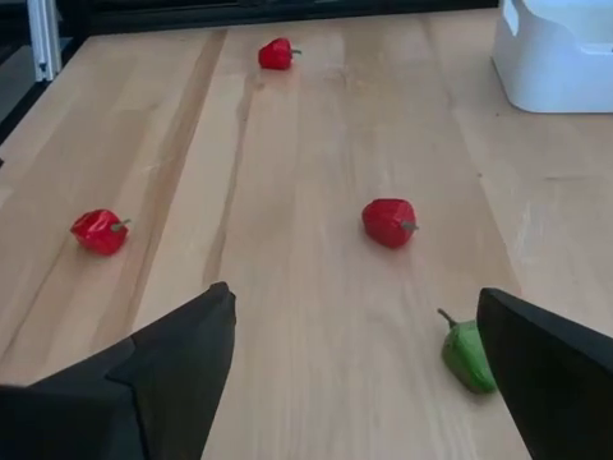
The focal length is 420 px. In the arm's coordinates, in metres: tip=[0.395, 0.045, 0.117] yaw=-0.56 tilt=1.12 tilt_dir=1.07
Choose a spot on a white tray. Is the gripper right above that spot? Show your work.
White tray: pixel (565, 74)
Where the gripper would land: (374, 444)
Error right in the picture: about 0.171 m
Error up in the picture: about 0.256 m
Picture right, in the arm's axes = (cos(yaw), sin(yaw)) = (cos(-0.56), sin(-0.56)) = (0.847, -0.531)
Picture up, in the arm's axes = (-sin(yaw), cos(yaw)) = (0.531, 0.847)
Move = error right * picture right + error up * picture up = 0.171 * (0.847, -0.531) + 0.256 * (0.531, 0.847) = (0.281, 0.126) m
New position = tip + move = (0.395, 0.045) + (0.281, 0.126) = (0.676, 0.171) m
Distance to move = sqrt(0.281^2 + 0.126^2) = 0.308 m
Lined up (within 0.02 m)? 0.308 >= 0.02, so no
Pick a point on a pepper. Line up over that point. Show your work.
Pepper: pixel (98, 229)
Where the gripper would land: (374, 444)
Error right in the picture: about -0.172 m
Error up in the picture: about 0.127 m
Picture right, in the arm's axes = (cos(yaw), sin(yaw)) = (cos(-0.56), sin(-0.56)) = (0.847, -0.531)
Picture up, in the arm's axes = (-sin(yaw), cos(yaw)) = (0.531, 0.847)
Move = error right * picture right + error up * picture up = -0.172 * (0.847, -0.531) + 0.127 * (0.531, 0.847) = (-0.078, 0.199) m
New position = tip + move = (0.395, 0.045) + (-0.078, 0.199) = (0.317, 0.244) m
Distance to move = sqrt((-0.078)^2 + 0.199^2) = 0.214 m
Lined up before moving (within 0.02 m)? 0.214 >= 0.02, so no
